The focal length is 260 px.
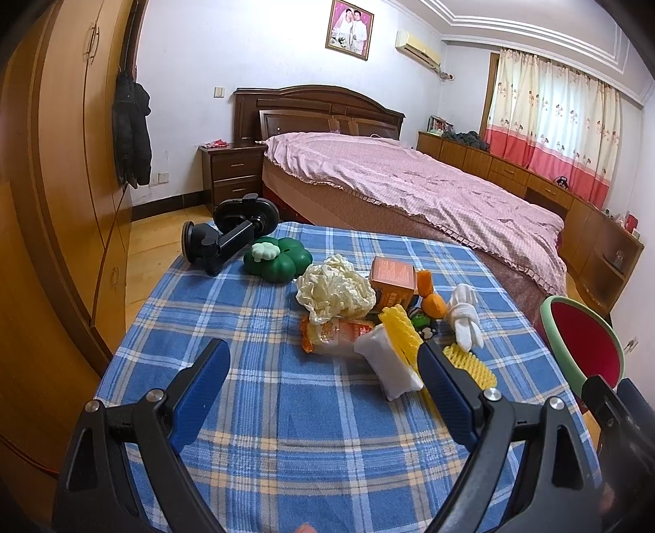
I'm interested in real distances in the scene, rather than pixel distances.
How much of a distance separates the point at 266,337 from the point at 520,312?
15.37 inches

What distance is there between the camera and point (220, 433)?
0.16 meters

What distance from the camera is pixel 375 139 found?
237.8 centimetres

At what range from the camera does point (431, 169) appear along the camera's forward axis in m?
1.80

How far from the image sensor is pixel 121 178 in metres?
1.05

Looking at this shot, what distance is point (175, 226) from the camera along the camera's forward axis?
160.1 centimetres

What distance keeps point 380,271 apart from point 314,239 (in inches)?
7.84

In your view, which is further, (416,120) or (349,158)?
(416,120)

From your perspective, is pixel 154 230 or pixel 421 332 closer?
pixel 421 332

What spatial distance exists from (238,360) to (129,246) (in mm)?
1673

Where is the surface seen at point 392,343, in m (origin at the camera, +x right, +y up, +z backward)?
(0.056, -0.065, -0.206)

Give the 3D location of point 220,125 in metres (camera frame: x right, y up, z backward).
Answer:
(-0.860, 1.143, -1.708)

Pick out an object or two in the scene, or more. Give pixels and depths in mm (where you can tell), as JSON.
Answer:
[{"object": "clear snack wrapper", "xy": [336, 335]}, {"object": "crumpled cream paper ball", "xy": [334, 288], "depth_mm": 246}, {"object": "wardrobe", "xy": [58, 163]}, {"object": "table", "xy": [254, 417], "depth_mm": 180}, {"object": "black suction mount", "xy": [226, 238], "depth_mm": 335}, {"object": "bed", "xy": [411, 184], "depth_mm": 1127}]

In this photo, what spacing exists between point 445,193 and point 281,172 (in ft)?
3.33

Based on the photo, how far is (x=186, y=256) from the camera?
32.2 cm

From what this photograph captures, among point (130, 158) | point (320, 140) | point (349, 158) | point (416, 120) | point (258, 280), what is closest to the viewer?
point (258, 280)

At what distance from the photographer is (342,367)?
0.773 ft

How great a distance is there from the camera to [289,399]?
0.20 meters
